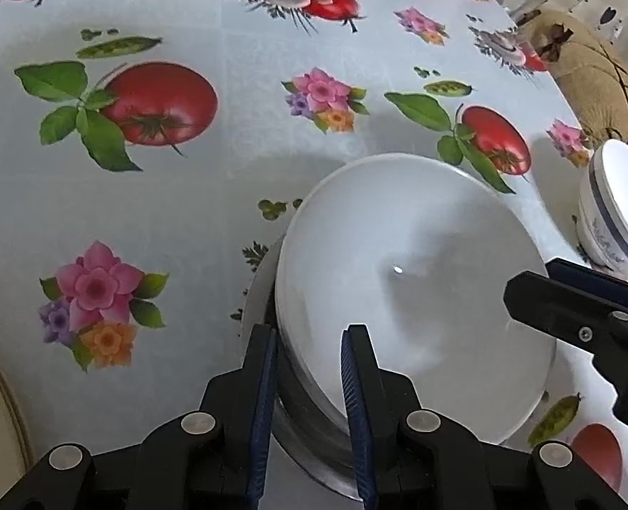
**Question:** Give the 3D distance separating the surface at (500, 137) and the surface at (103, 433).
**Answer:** My estimate is 0.326 m.

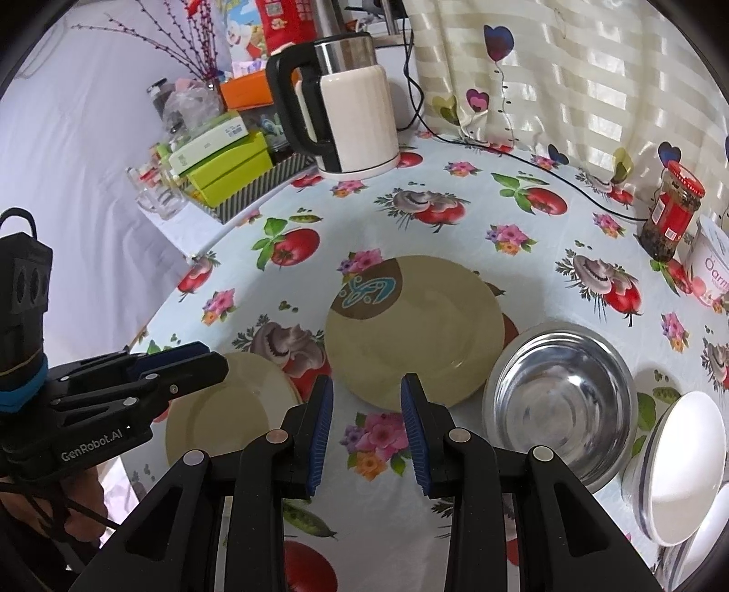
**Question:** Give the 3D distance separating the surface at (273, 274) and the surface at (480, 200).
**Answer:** My estimate is 0.281 m.

